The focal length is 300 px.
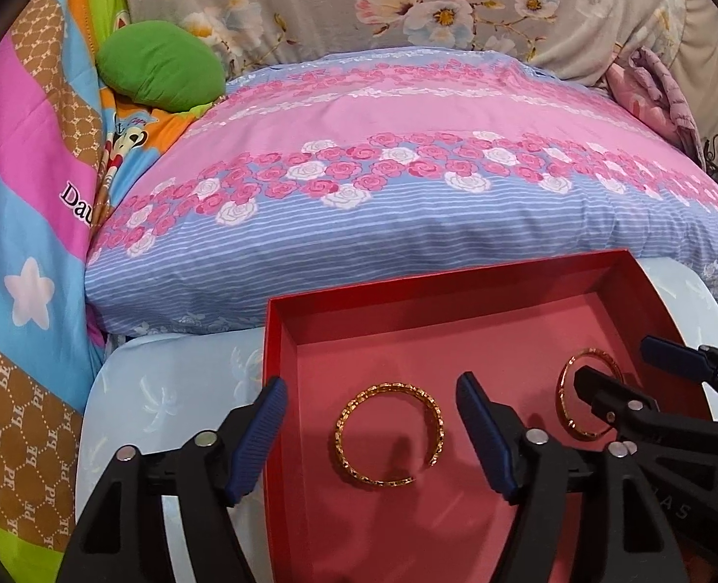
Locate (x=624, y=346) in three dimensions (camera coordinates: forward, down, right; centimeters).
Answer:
(15.4, 3.9, 19.4)

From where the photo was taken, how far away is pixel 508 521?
10.8 cm

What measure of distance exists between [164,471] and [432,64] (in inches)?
33.82

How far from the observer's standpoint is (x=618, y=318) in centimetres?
16.1

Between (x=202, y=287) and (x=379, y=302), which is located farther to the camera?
(x=202, y=287)

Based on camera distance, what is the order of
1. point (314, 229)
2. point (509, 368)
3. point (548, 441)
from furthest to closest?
point (314, 229), point (509, 368), point (548, 441)

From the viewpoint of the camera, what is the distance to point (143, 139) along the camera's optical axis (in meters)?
0.353

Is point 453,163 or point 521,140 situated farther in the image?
point 521,140

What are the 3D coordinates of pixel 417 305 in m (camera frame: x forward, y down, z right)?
(0.170, 0.008, 0.033)

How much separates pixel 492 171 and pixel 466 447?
232 mm

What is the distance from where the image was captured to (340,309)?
16.5 centimetres

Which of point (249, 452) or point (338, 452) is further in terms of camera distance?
point (338, 452)

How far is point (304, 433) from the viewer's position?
0.502 feet

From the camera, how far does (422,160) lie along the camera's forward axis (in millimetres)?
261

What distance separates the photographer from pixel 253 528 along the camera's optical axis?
119 millimetres

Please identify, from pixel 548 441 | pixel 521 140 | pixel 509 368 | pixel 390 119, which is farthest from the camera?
pixel 390 119

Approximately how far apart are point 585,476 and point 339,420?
0.414ft

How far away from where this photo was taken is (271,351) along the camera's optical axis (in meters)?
0.141

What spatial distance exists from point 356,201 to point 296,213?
0.155ft

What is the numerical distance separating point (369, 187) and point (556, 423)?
0.218 m

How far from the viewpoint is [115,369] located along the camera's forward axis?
19.2 centimetres

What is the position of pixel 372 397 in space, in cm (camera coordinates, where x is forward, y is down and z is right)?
(16.4, 6.0, 0.8)

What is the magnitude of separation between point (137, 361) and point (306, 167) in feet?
0.761
